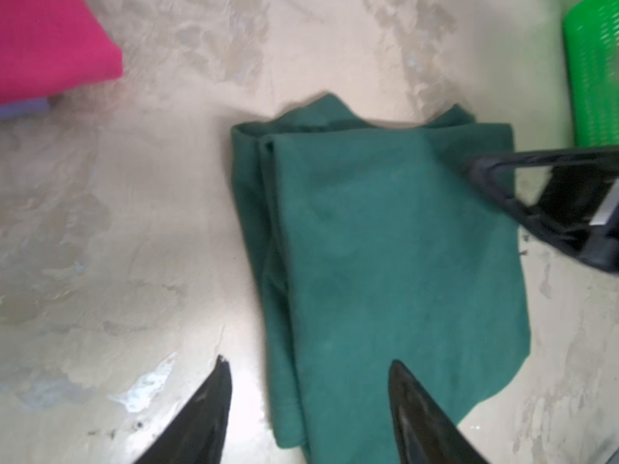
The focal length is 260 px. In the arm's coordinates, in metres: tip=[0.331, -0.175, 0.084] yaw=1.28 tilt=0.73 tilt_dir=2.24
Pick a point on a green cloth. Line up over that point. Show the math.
Green cloth: pixel (385, 252)
Where the gripper would land: (252, 326)
Offset right in the image ≈ 0.086 m
Offset up in the image ≈ 0.041 m
Image right, in the arm's axes = (cos(yaw), sin(yaw)) = (cos(1.28), sin(1.28)) = (0.287, 0.958)
Image up, in the arm's axes = (-sin(yaw), cos(yaw)) = (-0.958, 0.287)
Move = offset right × image right + offset up × image up = 0.086 × (0.287, 0.958) + 0.041 × (-0.958, 0.287) = (-0.015, 0.094) m
Target = tip + move = (0.331, -0.175) + (-0.015, 0.094) = (0.316, -0.081) m
Distance to move = √((-0.015)² + 0.094²) = 0.095 m
Already lined up (within 0.02 m)? 0.095 ≥ 0.02, so no
